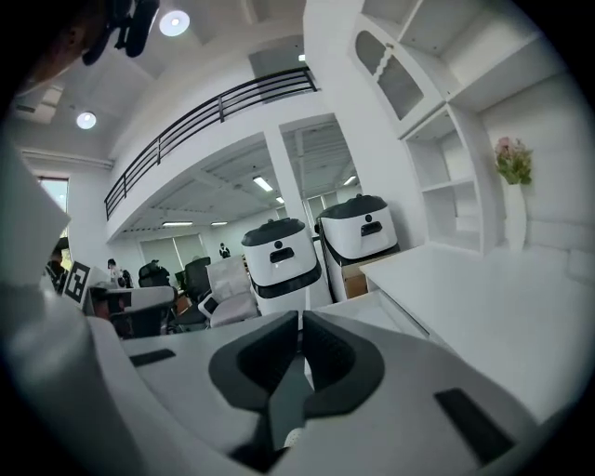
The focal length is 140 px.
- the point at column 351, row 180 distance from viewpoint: 5354 mm
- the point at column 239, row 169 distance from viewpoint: 2770 mm
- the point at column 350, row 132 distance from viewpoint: 1320 mm
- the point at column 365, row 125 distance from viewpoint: 1005 mm
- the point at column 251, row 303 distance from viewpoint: 1267 mm
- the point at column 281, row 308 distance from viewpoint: 955 mm
